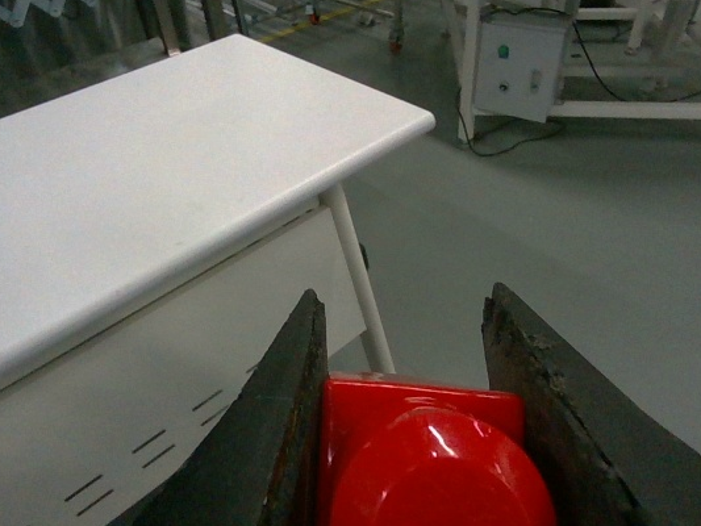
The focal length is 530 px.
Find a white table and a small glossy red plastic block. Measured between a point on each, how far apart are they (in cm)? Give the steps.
White table: pixel (113, 176), depth ≈ 65.0 cm
Small glossy red plastic block: pixel (428, 459), depth ≈ 6.6 cm
Difference across the image ≈ 30.5 cm
Depth difference = 65.0 - 6.6 = 58.4 cm
Total distance = √(difference across the image² + depth difference²) = √(30.5² + 58.4²) = 65.9 cm
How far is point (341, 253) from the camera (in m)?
0.74
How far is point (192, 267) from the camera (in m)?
0.54
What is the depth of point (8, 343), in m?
0.46
